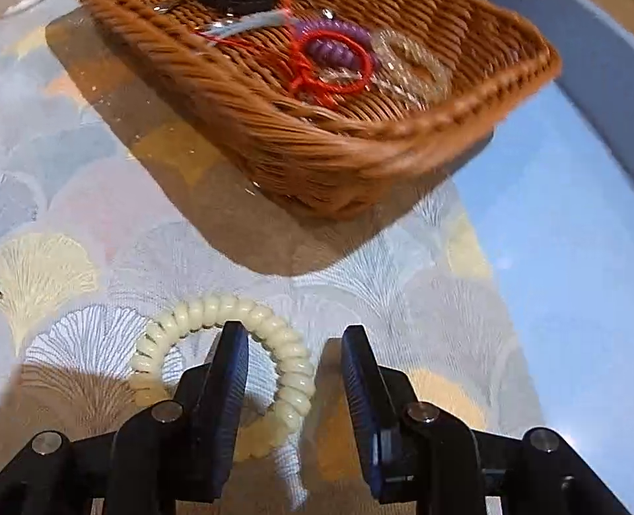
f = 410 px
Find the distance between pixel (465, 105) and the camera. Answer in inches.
4.3 inches
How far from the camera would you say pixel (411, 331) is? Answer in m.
0.142 meters
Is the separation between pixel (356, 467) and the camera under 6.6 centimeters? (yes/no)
no
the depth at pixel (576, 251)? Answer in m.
0.181 meters
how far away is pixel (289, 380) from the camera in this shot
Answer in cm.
12.6 centimeters
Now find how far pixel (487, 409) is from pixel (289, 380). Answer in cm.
7.1 centimeters
